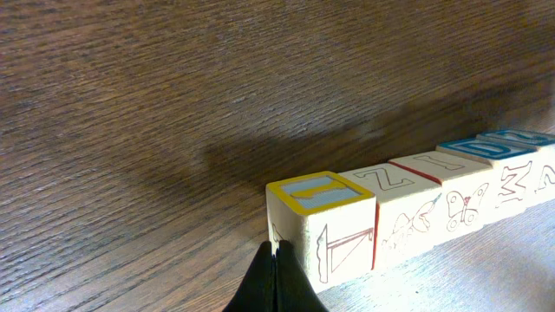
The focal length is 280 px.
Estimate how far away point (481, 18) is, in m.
0.136
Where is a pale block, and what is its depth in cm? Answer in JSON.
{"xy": [321, 206], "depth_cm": 8.6}
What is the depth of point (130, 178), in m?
0.091
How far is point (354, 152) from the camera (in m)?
0.124
